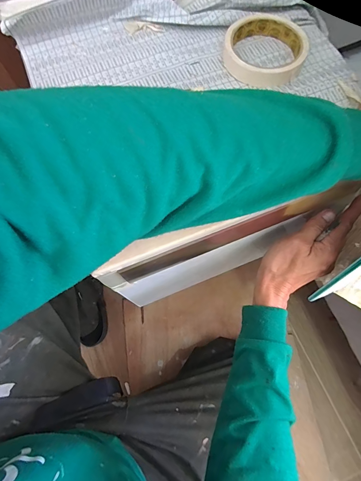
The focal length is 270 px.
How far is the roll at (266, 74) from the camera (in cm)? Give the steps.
Edges: (222, 50), (309, 50)
Real size ≈ 9.7 cm
Size in the image = 309 - 222 = 87 px
Distance from the camera = focal length × real size / size in the image = 270 × 9.7 / 87 = 30.1 cm
